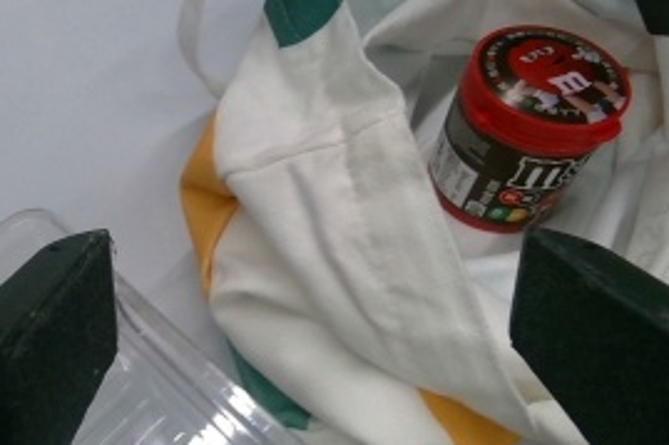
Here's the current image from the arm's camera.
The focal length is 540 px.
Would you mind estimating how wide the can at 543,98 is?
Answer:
5.6 centimeters.
